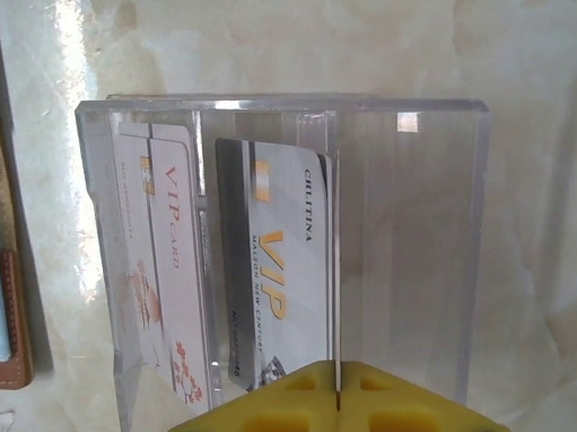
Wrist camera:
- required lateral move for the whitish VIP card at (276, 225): Left.
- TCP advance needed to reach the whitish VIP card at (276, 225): 3 cm.
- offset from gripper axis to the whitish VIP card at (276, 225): Left: 2 cm; up: 2 cm.
